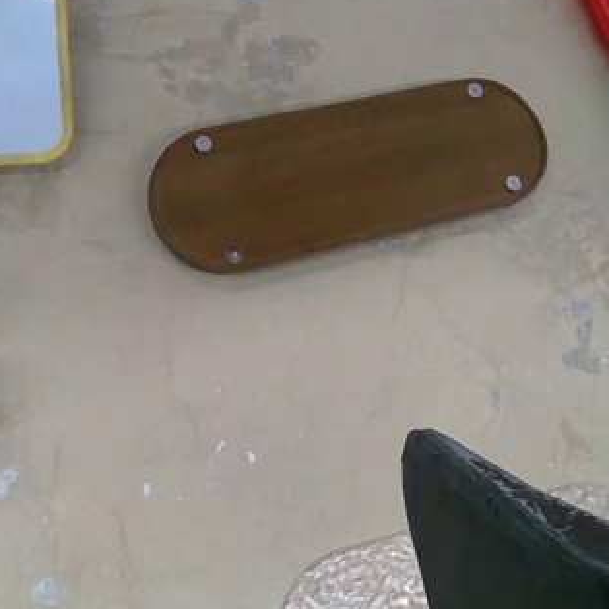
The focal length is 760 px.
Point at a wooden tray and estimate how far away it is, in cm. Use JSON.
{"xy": [272, 189], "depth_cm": 50.6}
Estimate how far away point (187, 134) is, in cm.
50.0
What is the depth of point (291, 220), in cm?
50.6
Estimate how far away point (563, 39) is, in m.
0.626
